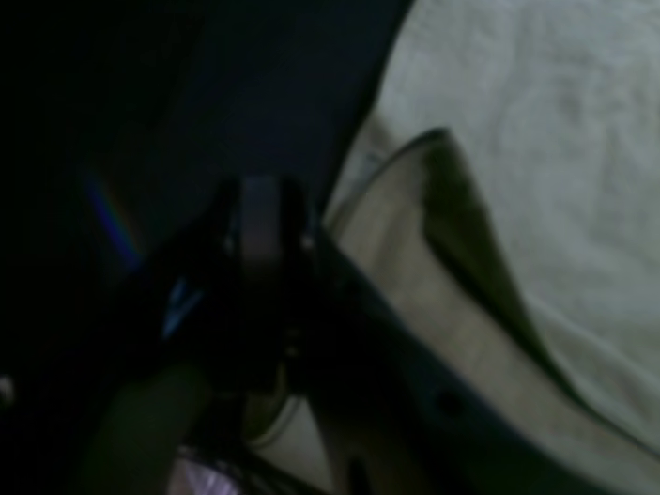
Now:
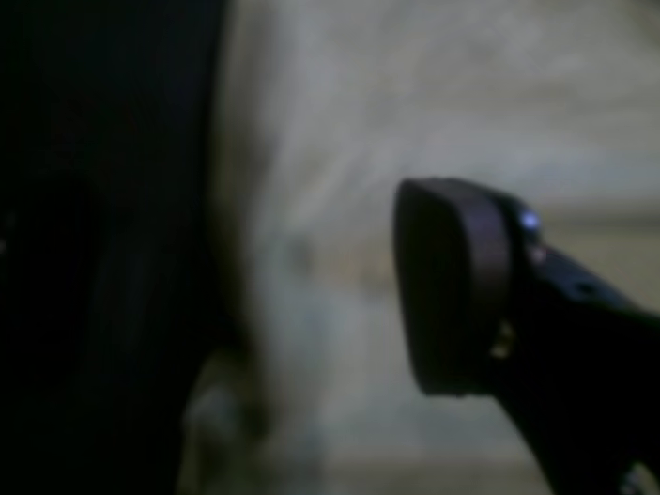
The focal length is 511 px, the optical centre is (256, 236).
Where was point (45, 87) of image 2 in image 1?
out of view
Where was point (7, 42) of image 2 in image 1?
out of view
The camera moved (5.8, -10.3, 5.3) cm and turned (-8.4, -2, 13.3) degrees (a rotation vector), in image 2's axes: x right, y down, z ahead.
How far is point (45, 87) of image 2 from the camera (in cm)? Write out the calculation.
Match in image 1: out of view, so can't triangulate
Depth by eye: about 14.6 cm
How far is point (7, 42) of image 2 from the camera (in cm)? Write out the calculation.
Match in image 1: out of view, so can't triangulate
Depth by eye: about 14.4 cm
